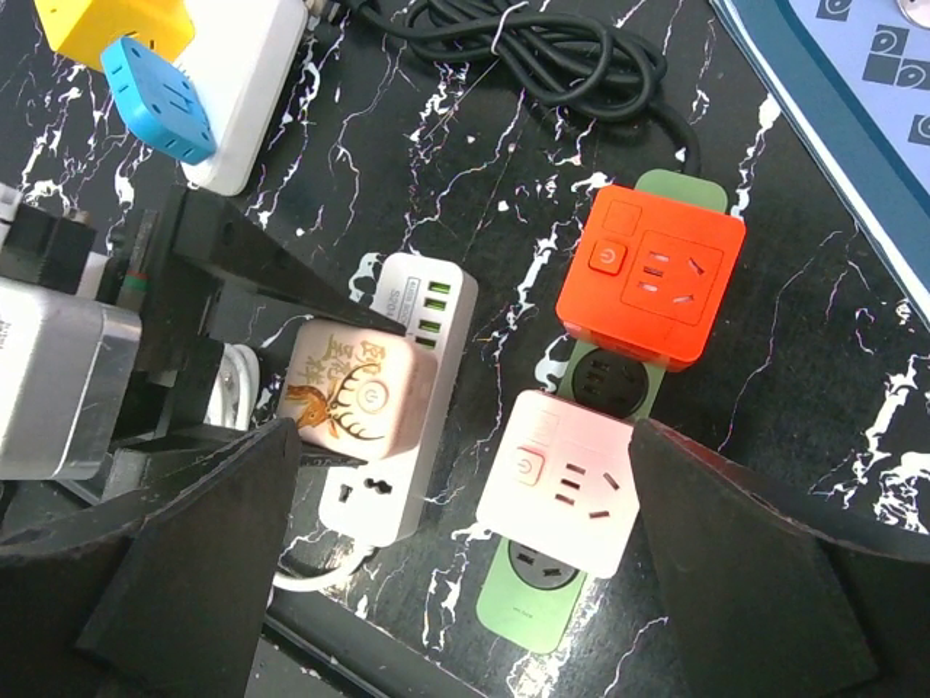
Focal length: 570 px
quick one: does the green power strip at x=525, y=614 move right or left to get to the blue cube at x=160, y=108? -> left
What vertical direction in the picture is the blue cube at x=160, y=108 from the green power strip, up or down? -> up
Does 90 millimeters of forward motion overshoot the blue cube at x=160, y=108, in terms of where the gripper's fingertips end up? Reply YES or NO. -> NO
